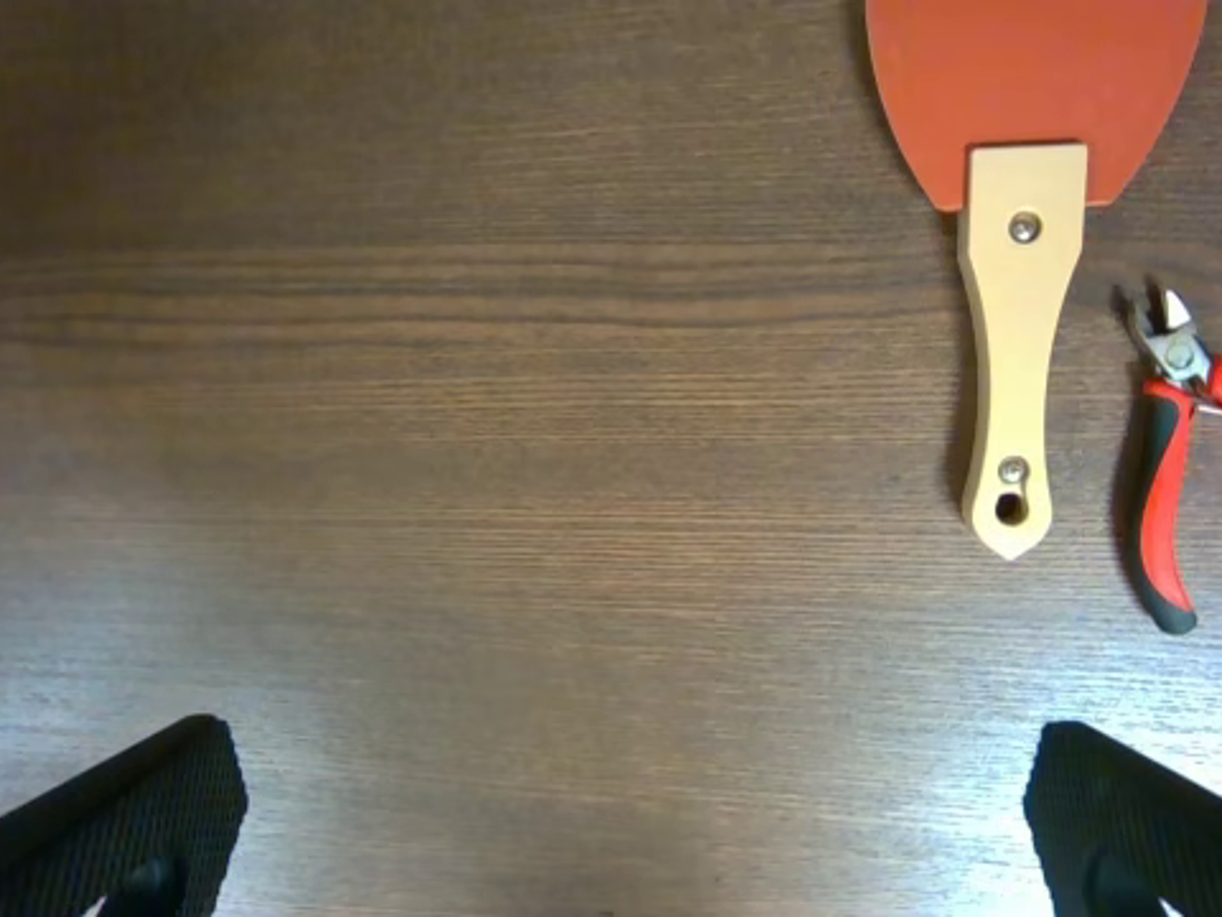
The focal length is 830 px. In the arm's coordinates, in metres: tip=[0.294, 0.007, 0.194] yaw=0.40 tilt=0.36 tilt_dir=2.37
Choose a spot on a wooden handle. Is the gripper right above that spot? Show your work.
Wooden handle: at (1027, 179)
Where the gripper would land: (712, 498)
Offset right in the image: about 0.096 m
Offset up in the image: about 0.105 m
Image right, in the arm's axes = (cos(yaw), sin(yaw)) = (cos(0.40), sin(0.40)) = (0.921, 0.389)
Image up, in the arm's axes = (-sin(yaw), cos(yaw)) = (-0.389, 0.921)
Move = offset right * image right + offset up * image up = 0.096 * (0.921, 0.389) + 0.105 * (-0.389, 0.921) = (0.048, 0.134) m
Goal = tip + move = (0.294, 0.007) + (0.048, 0.134) = (0.342, 0.141) m
Distance to move = sqrt(0.048^2 + 0.134^2) = 0.142 m
Lined up (within 0.02 m)? 0.142 >= 0.02, so no
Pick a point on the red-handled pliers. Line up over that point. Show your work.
Red-handled pliers: at (1197, 380)
Where the gripper would land: (712, 498)
Offset right in the image: about 0.155 m
Offset up in the image: about 0.043 m
Image right, in the arm's axes = (cos(yaw), sin(yaw)) = (cos(0.40), sin(0.40)) = (0.921, 0.389)
Image up, in the arm's axes = (-sin(yaw), cos(yaw)) = (-0.389, 0.921)
Move = offset right * image right + offset up * image up = 0.155 * (0.921, 0.389) + 0.043 * (-0.389, 0.921) = (0.126, 0.100) m
Goal = tip + move = (0.294, 0.007) + (0.126, 0.100) = (0.420, 0.107) m
Distance to move = sqrt(0.126^2 + 0.100^2) = 0.161 m
Lined up already (within 0.02 m)? 0.161 >= 0.02, so no
